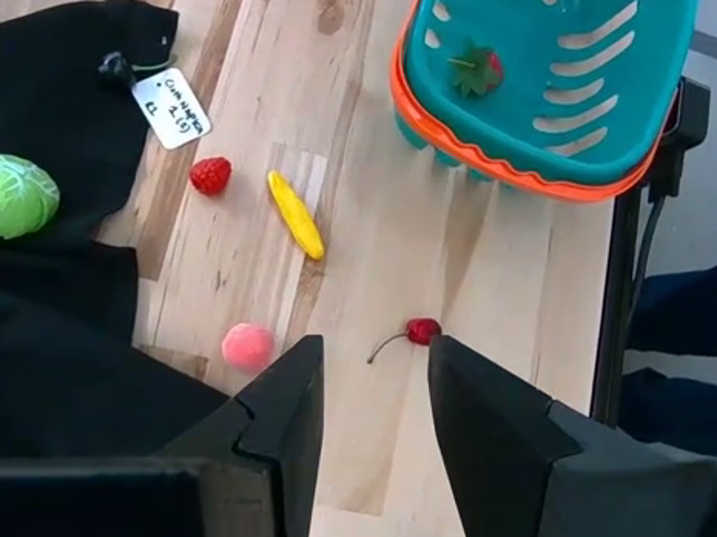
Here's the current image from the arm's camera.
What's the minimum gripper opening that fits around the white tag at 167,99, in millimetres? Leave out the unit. 36
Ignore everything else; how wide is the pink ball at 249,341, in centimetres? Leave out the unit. 3.2
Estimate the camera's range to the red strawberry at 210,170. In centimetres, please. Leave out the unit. 32.3
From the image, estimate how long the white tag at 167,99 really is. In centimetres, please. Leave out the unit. 5.1
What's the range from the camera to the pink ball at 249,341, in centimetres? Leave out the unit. 31.1
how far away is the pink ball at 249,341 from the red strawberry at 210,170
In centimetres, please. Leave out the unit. 11.3
